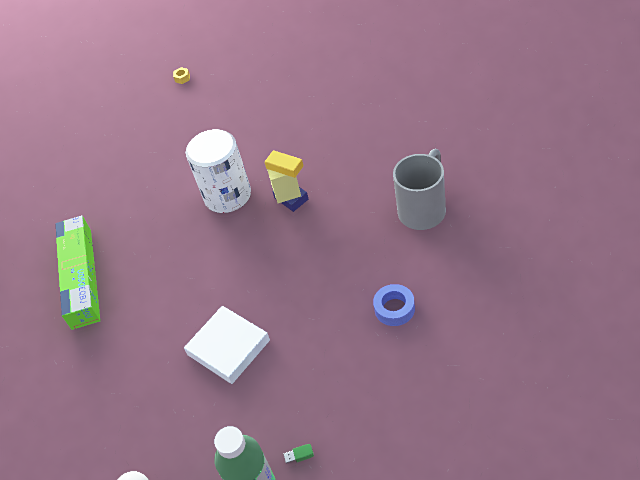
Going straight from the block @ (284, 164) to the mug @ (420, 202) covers 201 mm.
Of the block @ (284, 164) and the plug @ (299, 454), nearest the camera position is the plug.
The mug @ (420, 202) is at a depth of 1146 mm.
